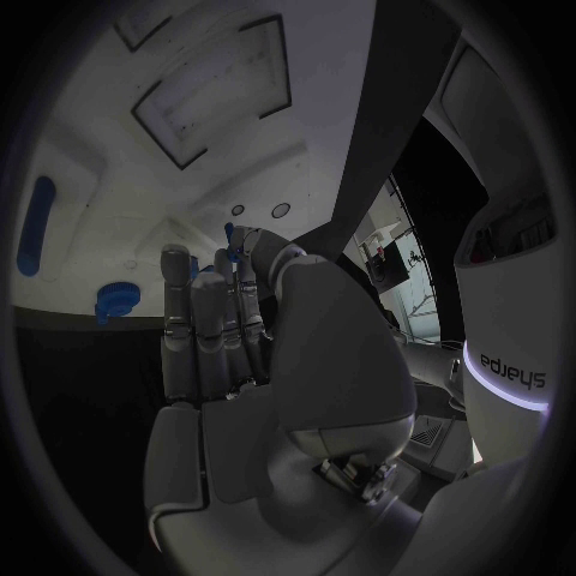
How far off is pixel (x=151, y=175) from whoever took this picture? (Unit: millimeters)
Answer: 74 millimeters
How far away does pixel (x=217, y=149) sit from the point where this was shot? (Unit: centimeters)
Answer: 8.5 centimeters
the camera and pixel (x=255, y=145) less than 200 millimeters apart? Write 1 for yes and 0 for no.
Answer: 1
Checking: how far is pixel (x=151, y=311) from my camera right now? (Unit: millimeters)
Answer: 239 millimeters
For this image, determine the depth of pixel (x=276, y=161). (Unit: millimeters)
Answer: 112 millimeters
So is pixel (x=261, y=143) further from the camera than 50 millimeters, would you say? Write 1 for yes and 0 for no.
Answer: 1
